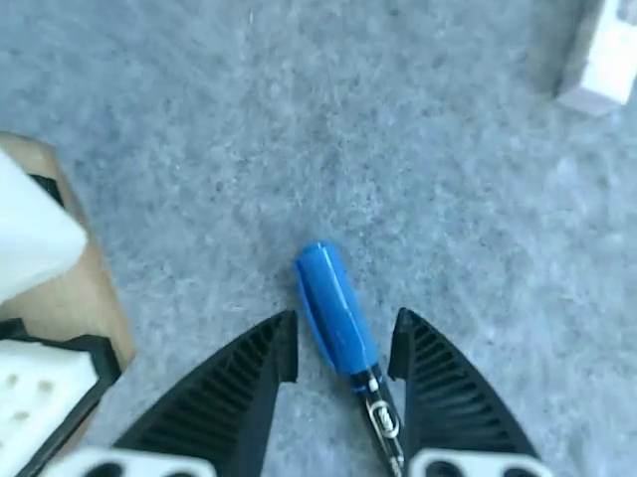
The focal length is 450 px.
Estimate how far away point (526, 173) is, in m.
0.164
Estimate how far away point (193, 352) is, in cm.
15.5
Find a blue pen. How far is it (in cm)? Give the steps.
Location: (334, 317)
Edges: (334, 368), (377, 351)
Size in the image = √((377 - 334)² + (368 - 351)²) = 46 px
Actual size ≈ 1.5 cm
Distance from the camera = focal length × actual size / size in the image = 450 × 1.5 / 46 = 14.7 cm
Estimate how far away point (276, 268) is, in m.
0.158
